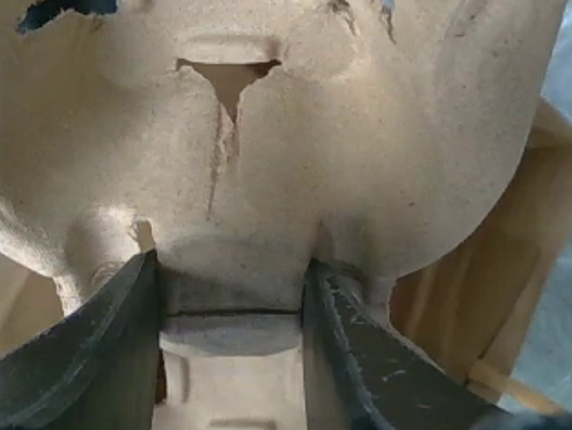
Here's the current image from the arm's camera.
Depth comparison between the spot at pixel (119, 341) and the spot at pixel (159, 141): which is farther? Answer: spot at pixel (159, 141)
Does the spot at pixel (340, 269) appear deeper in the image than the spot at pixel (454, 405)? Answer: Yes
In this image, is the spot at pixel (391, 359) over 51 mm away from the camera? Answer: Yes
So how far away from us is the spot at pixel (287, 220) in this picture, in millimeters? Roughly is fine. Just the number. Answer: 142
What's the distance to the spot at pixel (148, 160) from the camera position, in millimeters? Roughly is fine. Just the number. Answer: 138
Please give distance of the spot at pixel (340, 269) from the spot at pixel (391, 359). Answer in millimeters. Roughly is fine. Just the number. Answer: 46
